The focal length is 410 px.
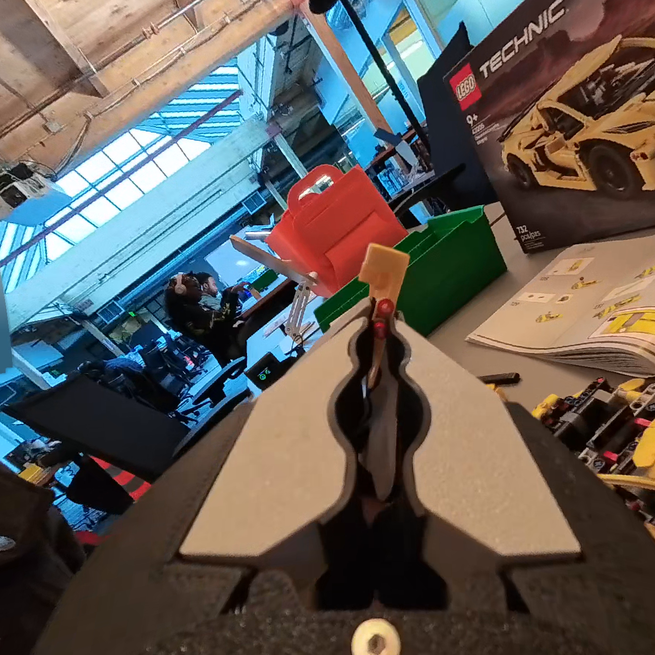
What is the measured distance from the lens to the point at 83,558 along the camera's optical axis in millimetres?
312

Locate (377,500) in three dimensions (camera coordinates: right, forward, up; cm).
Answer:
(2.4, 18.2, -8.2)

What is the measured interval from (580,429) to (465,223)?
386mm

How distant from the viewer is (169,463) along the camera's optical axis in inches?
44.18

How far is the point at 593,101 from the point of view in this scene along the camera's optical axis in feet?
1.309

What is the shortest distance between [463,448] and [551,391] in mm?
289

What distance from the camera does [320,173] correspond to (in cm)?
112.5

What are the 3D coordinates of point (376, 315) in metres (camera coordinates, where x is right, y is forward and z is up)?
(0.019, 0.152, 0.004)

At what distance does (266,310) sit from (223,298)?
0.323 meters

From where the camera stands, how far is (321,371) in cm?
10.6

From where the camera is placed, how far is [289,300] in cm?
320.0

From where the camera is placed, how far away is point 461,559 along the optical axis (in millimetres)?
61

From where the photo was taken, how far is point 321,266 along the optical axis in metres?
1.125

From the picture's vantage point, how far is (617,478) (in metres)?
0.158

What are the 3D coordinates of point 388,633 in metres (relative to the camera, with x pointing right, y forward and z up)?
(0.008, 0.047, -0.039)
